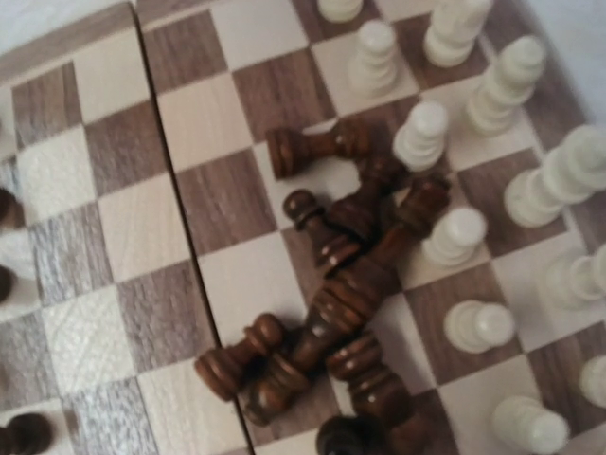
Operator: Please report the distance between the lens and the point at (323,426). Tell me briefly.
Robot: From the viewpoint of this photo, the point at (323,426) is 13.6 cm away.
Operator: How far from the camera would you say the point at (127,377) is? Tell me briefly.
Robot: In this image, the depth of the point at (127,377) is roughly 14.6 cm.
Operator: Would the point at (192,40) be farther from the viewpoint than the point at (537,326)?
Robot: Yes
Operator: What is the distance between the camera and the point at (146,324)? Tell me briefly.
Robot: Seen from the camera, the point at (146,324) lies at a depth of 14.9 cm.
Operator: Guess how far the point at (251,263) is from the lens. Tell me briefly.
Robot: Seen from the camera, the point at (251,263) lies at a depth of 15.1 cm.
